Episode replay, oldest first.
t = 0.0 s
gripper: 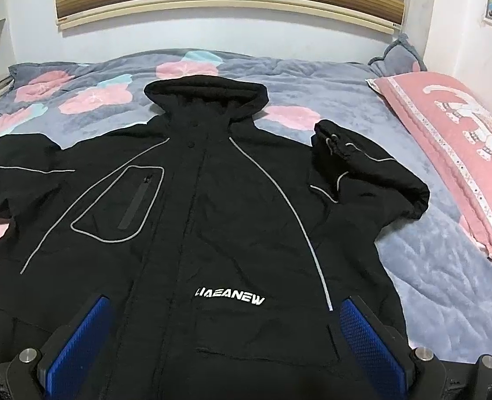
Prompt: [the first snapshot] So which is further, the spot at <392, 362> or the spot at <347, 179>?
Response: The spot at <347, 179>

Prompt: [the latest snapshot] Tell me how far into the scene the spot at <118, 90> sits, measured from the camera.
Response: About 28.7 inches

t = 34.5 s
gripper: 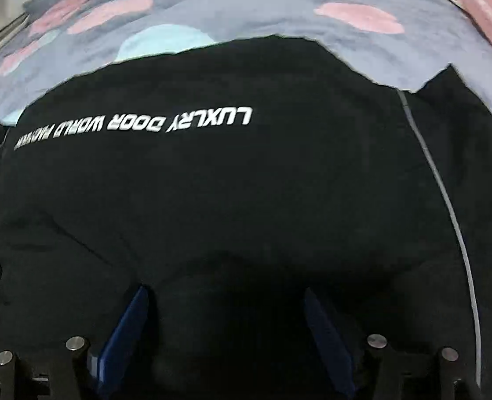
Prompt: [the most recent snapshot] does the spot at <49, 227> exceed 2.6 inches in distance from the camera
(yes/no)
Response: Yes

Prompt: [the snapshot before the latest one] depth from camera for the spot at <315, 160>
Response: About 18.0 inches

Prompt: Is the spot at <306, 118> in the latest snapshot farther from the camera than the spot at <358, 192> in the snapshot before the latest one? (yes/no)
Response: No

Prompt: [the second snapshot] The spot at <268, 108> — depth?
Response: About 5.9 inches

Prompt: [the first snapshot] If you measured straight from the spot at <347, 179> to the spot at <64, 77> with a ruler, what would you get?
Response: About 44.9 inches

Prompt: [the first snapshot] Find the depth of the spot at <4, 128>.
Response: About 23.5 inches

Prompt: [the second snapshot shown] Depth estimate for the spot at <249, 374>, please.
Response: About 3.6 inches

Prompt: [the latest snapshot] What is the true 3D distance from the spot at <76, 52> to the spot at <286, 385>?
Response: About 20.8 inches

